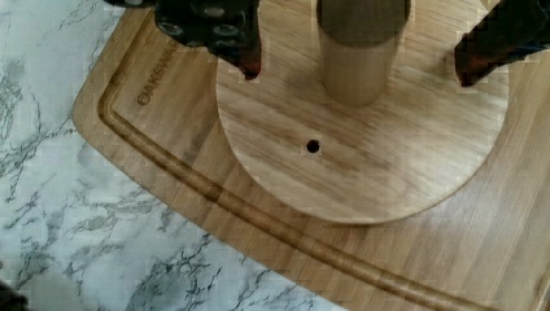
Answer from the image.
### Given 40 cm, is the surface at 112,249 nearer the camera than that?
yes

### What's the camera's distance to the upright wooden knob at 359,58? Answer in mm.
It's about 140 mm away.

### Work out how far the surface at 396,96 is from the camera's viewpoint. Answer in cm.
I'd estimate 19.3 cm.

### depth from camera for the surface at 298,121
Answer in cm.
About 19.7 cm.

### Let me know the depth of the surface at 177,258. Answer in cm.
23.7 cm, roughly.

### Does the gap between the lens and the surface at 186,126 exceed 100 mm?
yes

